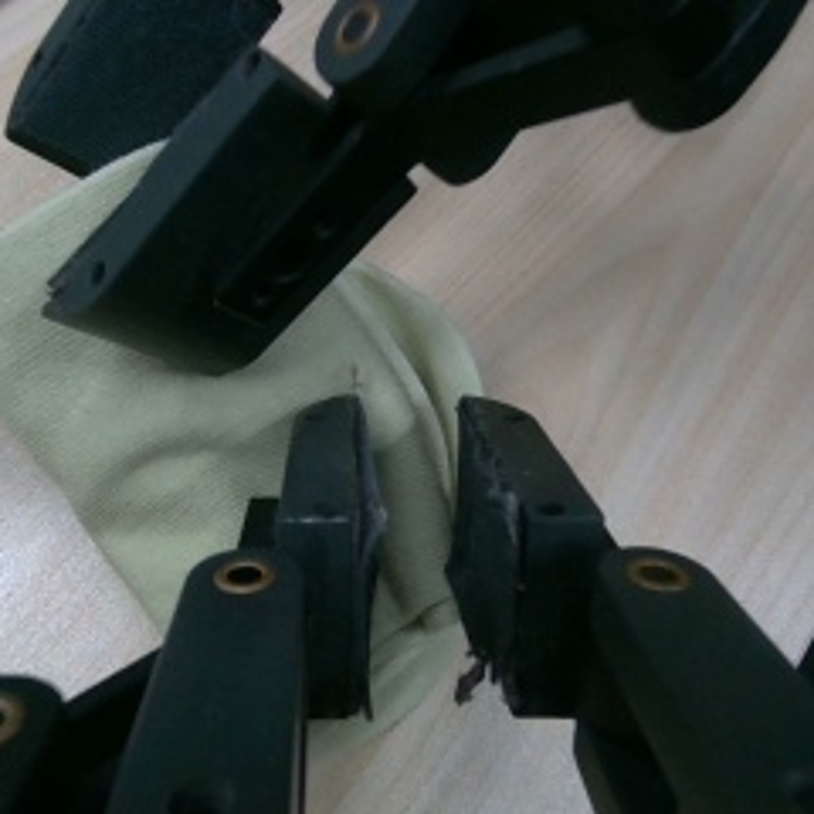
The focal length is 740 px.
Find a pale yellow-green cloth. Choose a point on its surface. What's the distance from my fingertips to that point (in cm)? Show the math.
Where the fingertips would meet: at (415, 456), depth ≈ 11.4 cm
Pale yellow-green cloth: at (154, 439), depth ≈ 9.5 cm
Ahead = object depth - fingertip depth = 9.5 - 11.4 = -1.9 cm
Right of the fingertips ≈ -3.5 cm
Down from the fingertips ≈ -0.3 cm
Distance = √(ahead² + right² + down²) = √((-1.9)² + (-3.5)² + (-0.3)²) = 4.0 cm
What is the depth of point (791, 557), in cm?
13.6
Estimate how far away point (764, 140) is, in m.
0.172
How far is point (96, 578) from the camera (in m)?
0.121
